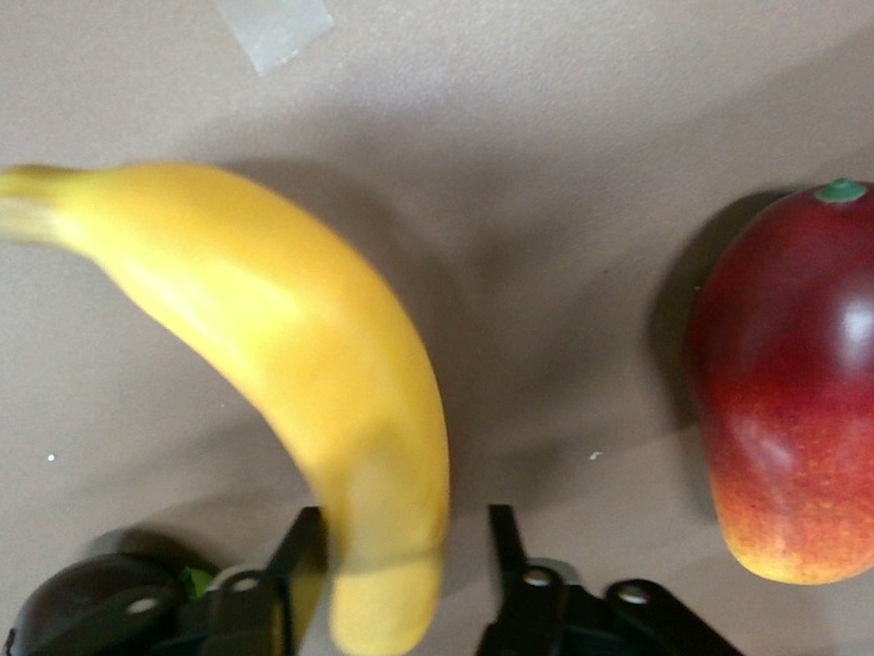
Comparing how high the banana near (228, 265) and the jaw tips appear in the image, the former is higher.
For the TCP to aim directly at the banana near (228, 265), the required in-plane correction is 1.3 inches left and 3.2 inches up.
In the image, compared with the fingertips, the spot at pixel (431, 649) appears lower.
